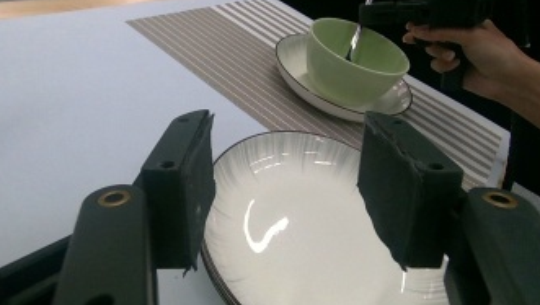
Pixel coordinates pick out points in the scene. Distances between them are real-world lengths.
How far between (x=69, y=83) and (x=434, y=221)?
1.134 ft

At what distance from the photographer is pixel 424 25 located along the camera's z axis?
15.19 inches

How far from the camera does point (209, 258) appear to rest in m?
0.198

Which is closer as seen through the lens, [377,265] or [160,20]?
[377,265]

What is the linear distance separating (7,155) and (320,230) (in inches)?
9.43

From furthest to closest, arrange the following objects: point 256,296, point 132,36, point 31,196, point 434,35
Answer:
point 132,36, point 434,35, point 31,196, point 256,296

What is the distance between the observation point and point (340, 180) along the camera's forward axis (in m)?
0.310

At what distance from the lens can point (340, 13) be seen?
139.9 centimetres

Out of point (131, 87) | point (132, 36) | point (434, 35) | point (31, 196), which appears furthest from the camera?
point (132, 36)

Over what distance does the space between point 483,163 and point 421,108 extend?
0.106 metres

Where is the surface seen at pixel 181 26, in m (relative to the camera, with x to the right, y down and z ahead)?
(-0.119, -0.170, 0.471)

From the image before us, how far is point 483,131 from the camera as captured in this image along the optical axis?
0.494 metres

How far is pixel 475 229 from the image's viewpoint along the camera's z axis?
0.068m

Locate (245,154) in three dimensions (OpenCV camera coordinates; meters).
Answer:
(-0.020, 0.001, 0.281)

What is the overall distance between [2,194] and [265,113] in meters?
0.240

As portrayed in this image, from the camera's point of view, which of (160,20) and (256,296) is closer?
(256,296)

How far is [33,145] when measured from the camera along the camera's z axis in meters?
0.267

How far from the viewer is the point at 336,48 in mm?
456

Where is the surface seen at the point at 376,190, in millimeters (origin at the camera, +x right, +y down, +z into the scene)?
(30, 10, 99)

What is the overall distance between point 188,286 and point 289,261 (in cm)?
6.9

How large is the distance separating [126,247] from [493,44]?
1.400 feet

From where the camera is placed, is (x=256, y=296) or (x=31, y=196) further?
(x=31, y=196)

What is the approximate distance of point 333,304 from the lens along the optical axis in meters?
0.232
